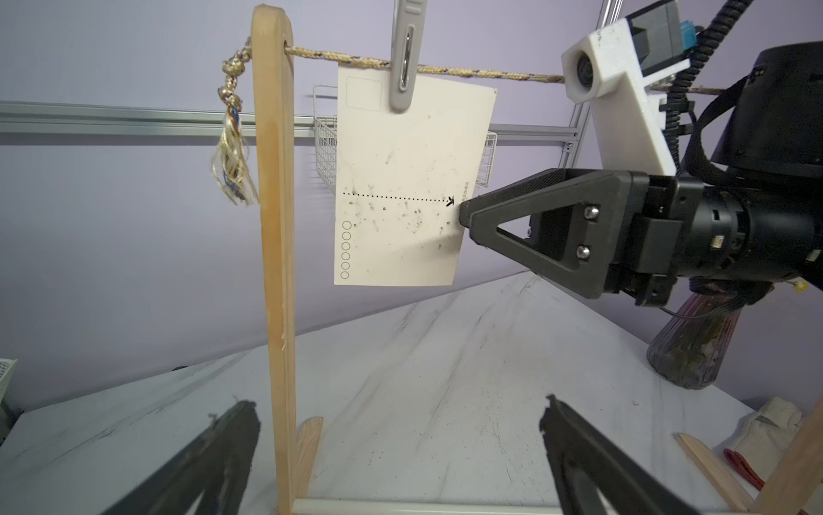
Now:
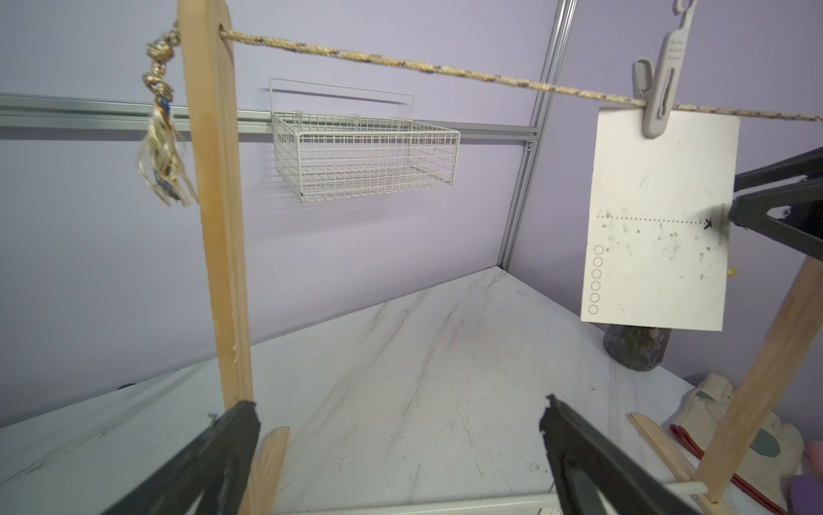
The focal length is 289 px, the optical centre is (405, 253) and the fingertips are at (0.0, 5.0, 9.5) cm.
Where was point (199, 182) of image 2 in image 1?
[261, 183]
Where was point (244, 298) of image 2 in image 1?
[293, 291]
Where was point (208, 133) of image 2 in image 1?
[271, 139]
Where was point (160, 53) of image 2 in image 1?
[233, 69]
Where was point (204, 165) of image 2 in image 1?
[266, 168]
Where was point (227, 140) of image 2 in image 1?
[285, 145]
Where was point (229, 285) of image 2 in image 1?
[284, 277]
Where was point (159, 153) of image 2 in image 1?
[229, 158]
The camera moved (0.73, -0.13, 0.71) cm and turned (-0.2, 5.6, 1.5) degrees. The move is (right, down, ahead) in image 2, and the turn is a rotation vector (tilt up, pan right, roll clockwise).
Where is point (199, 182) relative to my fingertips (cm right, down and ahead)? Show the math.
Match in image 1: (261, 183)
Lens distortion: small
With the camera's turn undone = (261, 183) rotated by (0.2, -5.6, -1.5) degrees = (222, 182)
Shift in x = 222 - 199 = 23 px
Pixels from centre = 222 - 405 = -183 px
Depth = (focal length · move right - pixels from centre · move ahead) / shift = (289 · 0.73 - (-183) · 0.71) / 23 = (210.97 - (-129.93)) / 23 = 340.9 / 23 = 14.8 cm
Right of the camera ≈ -10.5 cm
Down from the camera ≈ -3.4 cm
Offset = (right, down, depth) - fingertips = (-10.5, -3.4, 14.8) - (0.0, 5.0, 9.5) = (-10.5, -8.4, 5.3) cm
Between the fingers? no
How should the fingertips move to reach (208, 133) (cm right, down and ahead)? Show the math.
Match in image 1: (271, 139)
Lens distortion: small
With the camera's turn undone = (271, 139) rotated by (0.2, -5.6, -1.5) degrees = (232, 136)
Shift in x = 232 - 208 = 24 px
Pixels from centre = 232 - 405 = -173 px
Depth = (focal length · move right - pixels from centre · move ahead) / shift = (289 · 0.73 - (-173) · 0.71) / 24 = (210.97 - (-122.83)) / 24 = 333.8 / 24 = 13.9 cm
Right of the camera ≈ -9.5 cm
Down from the camera ≈ -5.4 cm
Offset = (right, down, depth) - fingertips = (-9.5, -5.4, 13.9) - (0.0, 5.0, 9.5) = (-9.5, -10.4, 4.4) cm
Between the fingers? no
